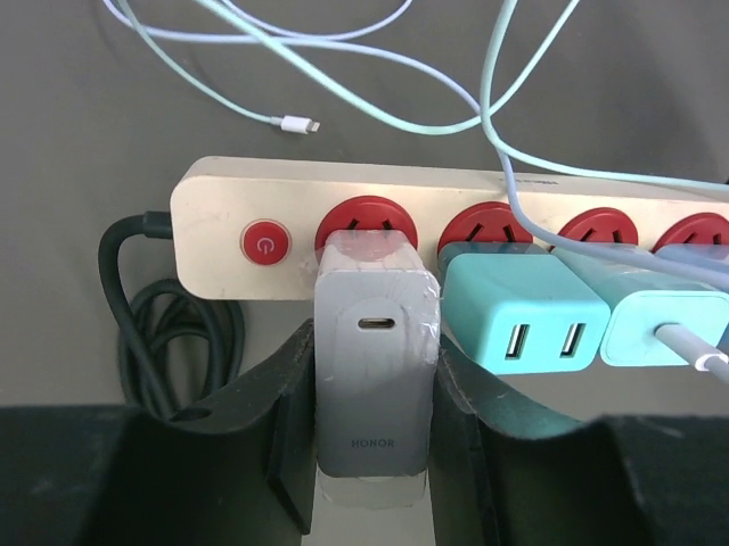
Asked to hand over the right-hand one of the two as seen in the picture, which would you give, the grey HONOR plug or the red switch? the grey HONOR plug
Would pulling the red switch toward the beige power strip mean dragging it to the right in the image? yes
